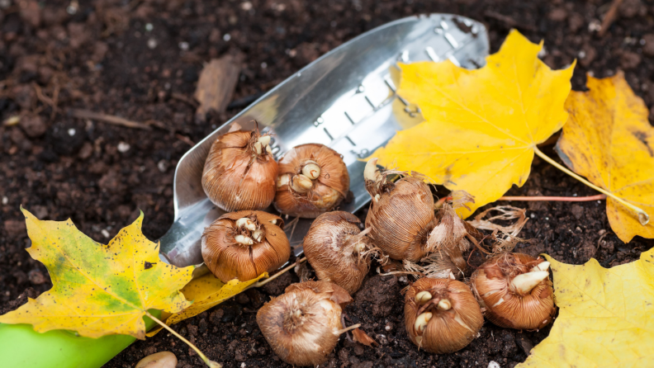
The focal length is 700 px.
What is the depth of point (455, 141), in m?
0.278
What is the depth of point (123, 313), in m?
0.246
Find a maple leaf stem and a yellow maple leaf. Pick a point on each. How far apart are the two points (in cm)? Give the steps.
Maple leaf stem: at (561, 167), depth ≈ 27.7 cm
Yellow maple leaf: at (481, 120), depth ≈ 28.0 cm
Difference in the image plane ≈ 3.7 cm
Depth difference = 28.0 - 27.7 = 0.3 cm
Total distance = √(difference in the image plane² + depth difference²) = √(3.7² + 0.3²) = 3.7 cm
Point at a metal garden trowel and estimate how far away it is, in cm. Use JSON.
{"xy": [329, 113], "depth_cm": 30.7}
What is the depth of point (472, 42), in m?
0.322
